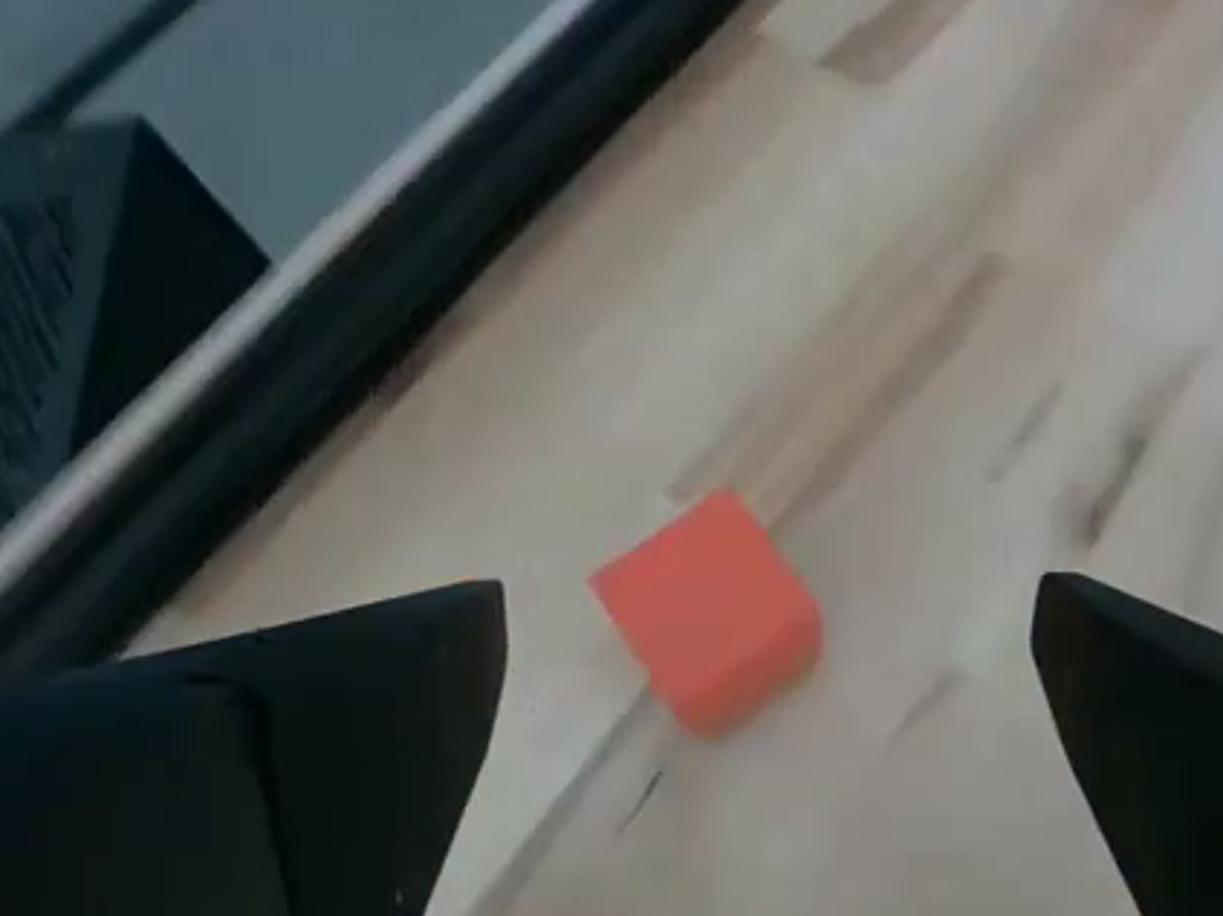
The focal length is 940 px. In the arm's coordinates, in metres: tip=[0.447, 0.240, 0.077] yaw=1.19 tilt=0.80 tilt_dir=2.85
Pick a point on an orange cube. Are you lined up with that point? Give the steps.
Orange cube: at (709, 608)
Going straight down, the gripper lands at: (776, 726)
Offset right in the image: about -0.010 m
Offset up in the image: about 0.014 m
Image right, in the arm's axes = (cos(yaw), sin(yaw)) = (cos(1.19), sin(1.19)) = (0.372, 0.928)
Image up, in the arm's axes = (-sin(yaw), cos(yaw)) = (-0.928, 0.372)
Move = offset right * image right + offset up * image up = -0.010 * (0.372, 0.928) + 0.014 * (-0.928, 0.372) = (-0.017, -0.004) m
Goal = tip + move = (0.447, 0.240) + (-0.017, -0.004) = (0.430, 0.236) m
Length of the move = sqrt((-0.017)^2 + (-0.004)^2) = 0.017 m
Lined up (within 0.02 m)? 0.017 < 0.02, so yes
